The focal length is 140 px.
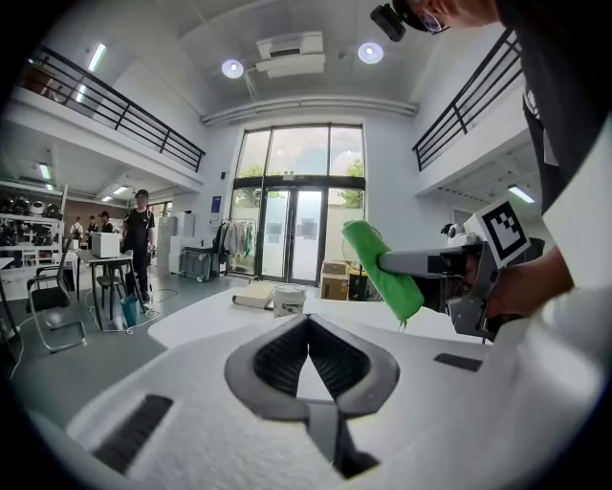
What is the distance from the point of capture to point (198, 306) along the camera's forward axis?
515 millimetres

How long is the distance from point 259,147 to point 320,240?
3279 millimetres

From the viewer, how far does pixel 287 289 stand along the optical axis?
0.343 metres

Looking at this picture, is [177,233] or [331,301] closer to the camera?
[331,301]

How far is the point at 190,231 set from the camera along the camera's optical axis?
3.455 meters

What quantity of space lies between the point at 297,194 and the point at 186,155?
3.455 metres

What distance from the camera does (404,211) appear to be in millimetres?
2905

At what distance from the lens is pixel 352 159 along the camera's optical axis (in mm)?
3360

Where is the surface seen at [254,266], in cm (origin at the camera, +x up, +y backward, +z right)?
(-62.7, -362.7, -135.0)

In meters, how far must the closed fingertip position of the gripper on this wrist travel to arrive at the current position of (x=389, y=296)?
0.110

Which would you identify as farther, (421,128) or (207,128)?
(207,128)

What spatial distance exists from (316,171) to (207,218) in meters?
3.215

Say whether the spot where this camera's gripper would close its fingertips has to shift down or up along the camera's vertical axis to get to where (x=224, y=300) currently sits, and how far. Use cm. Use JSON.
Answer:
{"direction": "down", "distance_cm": 23.0}

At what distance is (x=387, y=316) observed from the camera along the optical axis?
0.582 m

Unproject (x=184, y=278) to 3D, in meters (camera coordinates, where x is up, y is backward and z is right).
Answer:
(-0.892, -2.930, -3.075)

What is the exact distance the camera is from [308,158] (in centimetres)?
350.6

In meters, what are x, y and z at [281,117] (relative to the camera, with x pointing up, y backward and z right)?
(3.591, -3.319, -0.708)

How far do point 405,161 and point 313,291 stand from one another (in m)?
3.919

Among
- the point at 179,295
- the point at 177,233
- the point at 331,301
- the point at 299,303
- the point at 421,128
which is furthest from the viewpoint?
the point at 177,233

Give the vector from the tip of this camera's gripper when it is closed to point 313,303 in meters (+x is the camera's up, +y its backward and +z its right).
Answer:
(-0.265, -0.604, 0.027)

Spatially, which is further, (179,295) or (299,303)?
(179,295)

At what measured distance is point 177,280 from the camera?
2.661 meters

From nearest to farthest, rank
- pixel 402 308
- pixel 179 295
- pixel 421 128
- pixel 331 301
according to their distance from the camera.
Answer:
1. pixel 402 308
2. pixel 331 301
3. pixel 179 295
4. pixel 421 128

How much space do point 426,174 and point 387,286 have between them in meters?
3.623

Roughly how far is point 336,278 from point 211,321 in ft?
7.645

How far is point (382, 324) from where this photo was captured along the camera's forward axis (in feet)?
1.668

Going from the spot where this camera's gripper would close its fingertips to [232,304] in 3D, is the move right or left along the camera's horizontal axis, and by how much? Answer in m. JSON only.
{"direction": "left", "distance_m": 0.349}
